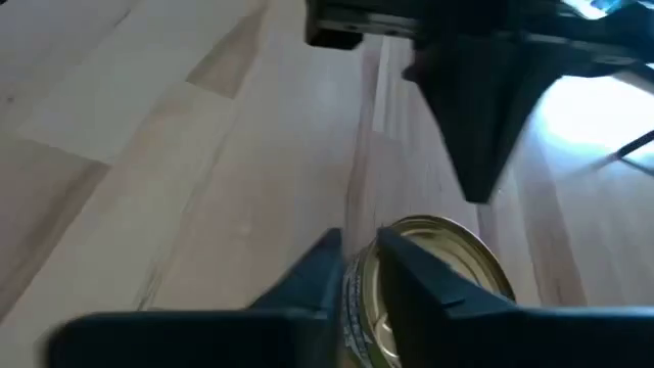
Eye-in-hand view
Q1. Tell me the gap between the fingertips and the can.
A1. 83 mm

